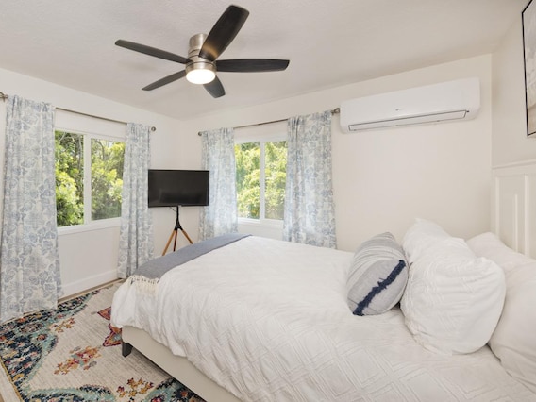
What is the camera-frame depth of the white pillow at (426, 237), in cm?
151.9
